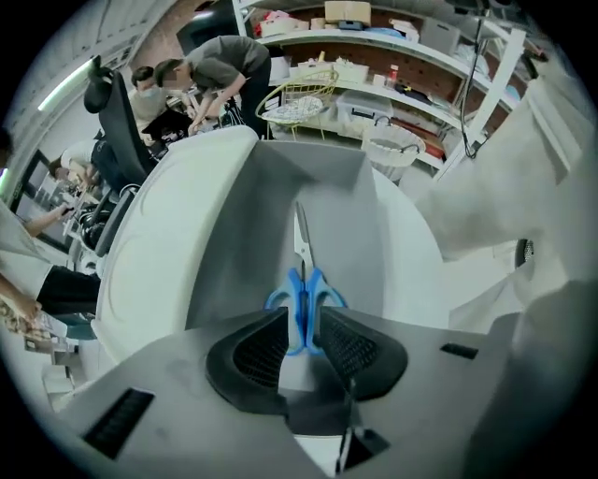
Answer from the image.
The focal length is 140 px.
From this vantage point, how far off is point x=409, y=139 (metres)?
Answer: 0.703
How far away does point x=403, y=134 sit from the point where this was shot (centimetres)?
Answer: 71.8
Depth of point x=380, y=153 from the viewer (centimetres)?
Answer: 67.8
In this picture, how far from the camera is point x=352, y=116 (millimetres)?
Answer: 889
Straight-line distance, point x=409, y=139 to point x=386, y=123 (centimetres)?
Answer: 19.5
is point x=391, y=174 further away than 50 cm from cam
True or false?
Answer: True.
